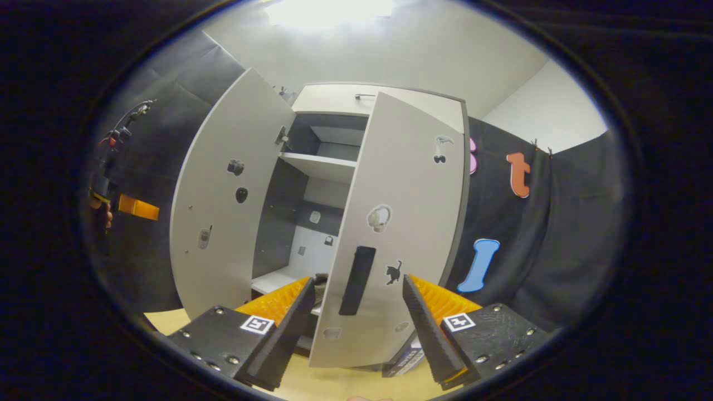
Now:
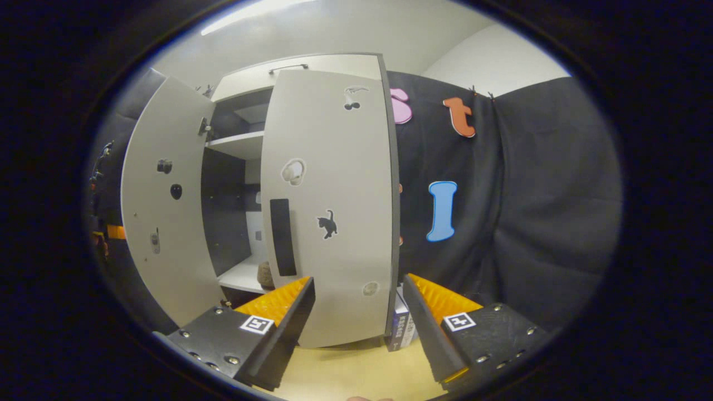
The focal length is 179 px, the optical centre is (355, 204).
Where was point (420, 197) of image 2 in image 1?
[464, 251]
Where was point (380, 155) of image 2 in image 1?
[450, 214]
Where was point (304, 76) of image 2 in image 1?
[402, 116]
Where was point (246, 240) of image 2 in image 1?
[288, 252]
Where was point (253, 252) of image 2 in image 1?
[291, 263]
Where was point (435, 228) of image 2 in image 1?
[468, 280]
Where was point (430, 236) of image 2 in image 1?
[461, 287]
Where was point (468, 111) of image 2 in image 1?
[527, 169]
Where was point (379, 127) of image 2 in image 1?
[455, 184]
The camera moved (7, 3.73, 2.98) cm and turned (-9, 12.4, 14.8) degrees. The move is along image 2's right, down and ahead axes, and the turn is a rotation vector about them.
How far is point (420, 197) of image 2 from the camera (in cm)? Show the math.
In image 1: (464, 251)
Lens distortion: too large to triangulate
Estimated depth ≈ 72.7 cm
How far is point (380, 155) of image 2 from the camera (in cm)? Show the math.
In image 1: (450, 214)
Lens distortion: too large to triangulate
Estimated depth ≈ 35.7 cm
